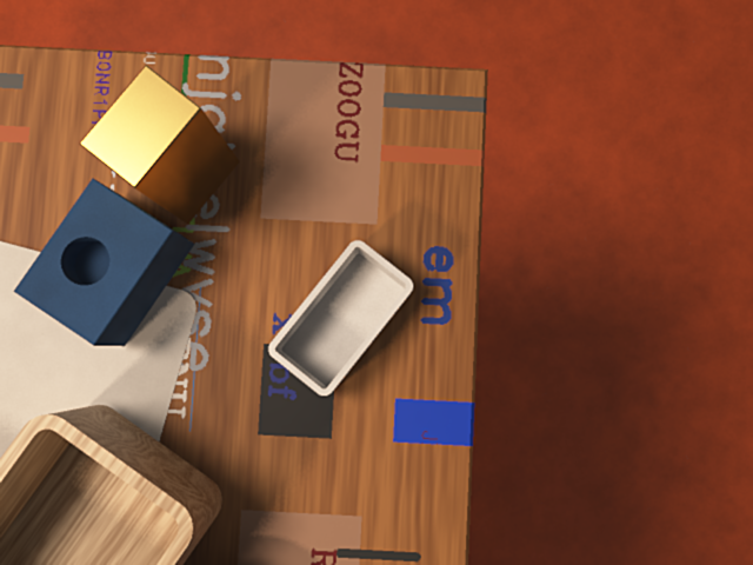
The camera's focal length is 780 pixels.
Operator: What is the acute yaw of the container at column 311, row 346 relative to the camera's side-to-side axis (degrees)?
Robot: 52 deg
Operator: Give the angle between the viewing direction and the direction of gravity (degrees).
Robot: 5 deg
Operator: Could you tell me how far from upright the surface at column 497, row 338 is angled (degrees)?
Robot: 90 deg
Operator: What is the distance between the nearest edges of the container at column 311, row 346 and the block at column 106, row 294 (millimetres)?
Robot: 72 mm
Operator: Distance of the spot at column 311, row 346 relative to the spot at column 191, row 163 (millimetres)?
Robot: 122 mm
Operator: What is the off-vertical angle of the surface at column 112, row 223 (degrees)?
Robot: 90 deg
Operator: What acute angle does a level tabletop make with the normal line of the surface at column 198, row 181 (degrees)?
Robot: 0 deg
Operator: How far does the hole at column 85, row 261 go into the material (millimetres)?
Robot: 19 mm
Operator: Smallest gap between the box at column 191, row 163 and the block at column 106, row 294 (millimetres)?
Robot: 7 mm
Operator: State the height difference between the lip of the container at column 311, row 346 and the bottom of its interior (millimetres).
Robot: 29 mm
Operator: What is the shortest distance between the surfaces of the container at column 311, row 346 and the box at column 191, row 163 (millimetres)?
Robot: 84 mm
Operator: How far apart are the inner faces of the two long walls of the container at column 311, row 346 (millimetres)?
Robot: 35 mm
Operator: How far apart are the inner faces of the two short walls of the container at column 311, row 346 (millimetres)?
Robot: 71 mm
